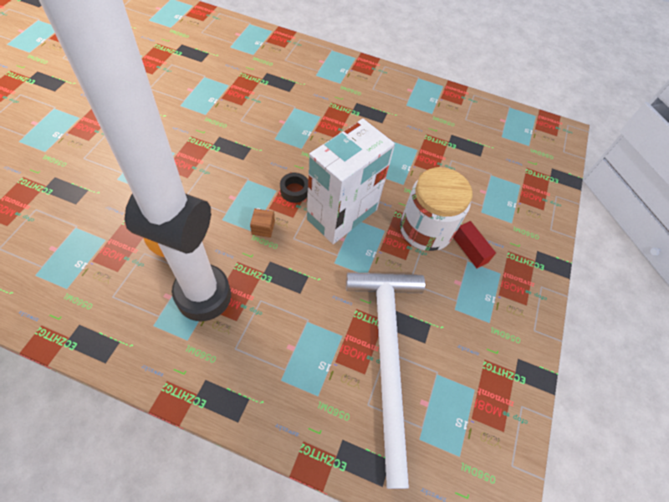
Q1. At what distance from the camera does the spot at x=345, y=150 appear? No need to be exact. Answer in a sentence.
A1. The camera is 57 centimeters from the spot at x=345, y=150.

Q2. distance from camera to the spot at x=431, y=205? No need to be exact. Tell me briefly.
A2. Roughly 60 centimeters.

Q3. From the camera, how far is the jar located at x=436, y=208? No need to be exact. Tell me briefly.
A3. Maybe 59 centimeters.

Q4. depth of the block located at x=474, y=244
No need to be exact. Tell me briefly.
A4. 66 centimeters.

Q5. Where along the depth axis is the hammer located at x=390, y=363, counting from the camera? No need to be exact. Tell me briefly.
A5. Roughly 56 centimeters from the viewpoint.

